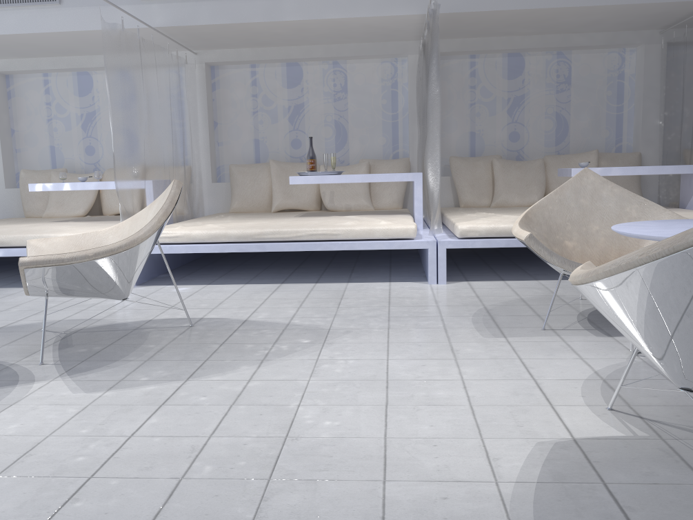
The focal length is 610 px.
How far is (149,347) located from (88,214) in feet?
13.4

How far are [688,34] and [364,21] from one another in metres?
2.71

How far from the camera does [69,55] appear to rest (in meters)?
6.09

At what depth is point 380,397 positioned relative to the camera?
2.10 meters

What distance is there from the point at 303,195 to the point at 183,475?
4.55 meters

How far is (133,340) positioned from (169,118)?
2.88 m

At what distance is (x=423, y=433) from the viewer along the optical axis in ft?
5.92

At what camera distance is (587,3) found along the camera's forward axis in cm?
476

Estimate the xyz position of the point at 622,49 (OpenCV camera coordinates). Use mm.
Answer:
(2670, -2040, 5918)

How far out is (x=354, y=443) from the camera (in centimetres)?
175

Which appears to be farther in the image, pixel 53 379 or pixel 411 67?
pixel 411 67

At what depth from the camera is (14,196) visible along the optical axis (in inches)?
251

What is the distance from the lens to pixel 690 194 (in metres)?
4.92

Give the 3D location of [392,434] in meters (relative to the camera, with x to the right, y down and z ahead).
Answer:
(0.14, 0.51, 1.80)

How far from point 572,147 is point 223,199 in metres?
3.54

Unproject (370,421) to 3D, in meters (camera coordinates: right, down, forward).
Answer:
(0.07, 0.50, 1.90)

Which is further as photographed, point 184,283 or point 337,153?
point 337,153

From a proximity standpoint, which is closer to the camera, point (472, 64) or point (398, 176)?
point (398, 176)

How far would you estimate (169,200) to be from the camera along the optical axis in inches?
115

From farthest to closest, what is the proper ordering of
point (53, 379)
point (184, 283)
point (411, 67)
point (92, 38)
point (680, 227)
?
point (411, 67) > point (92, 38) > point (184, 283) > point (53, 379) > point (680, 227)

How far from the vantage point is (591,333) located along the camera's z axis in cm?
283

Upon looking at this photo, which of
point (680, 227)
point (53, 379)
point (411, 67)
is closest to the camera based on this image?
point (680, 227)

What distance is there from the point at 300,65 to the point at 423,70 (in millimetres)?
1740
